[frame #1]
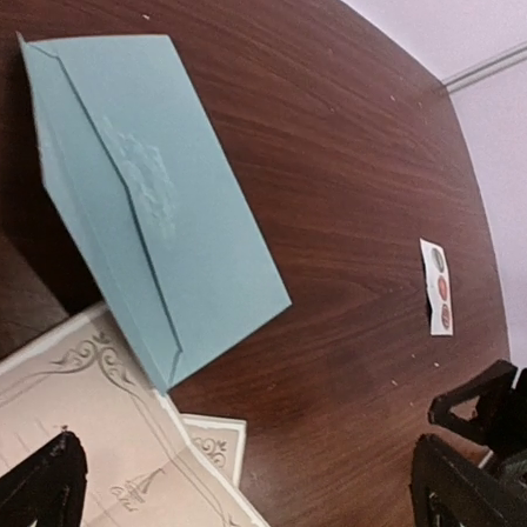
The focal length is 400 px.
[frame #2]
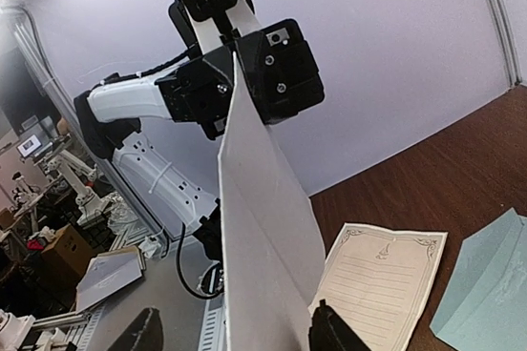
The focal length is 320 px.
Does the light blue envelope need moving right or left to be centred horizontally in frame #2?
left

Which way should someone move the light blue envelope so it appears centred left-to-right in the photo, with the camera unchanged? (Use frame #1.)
right

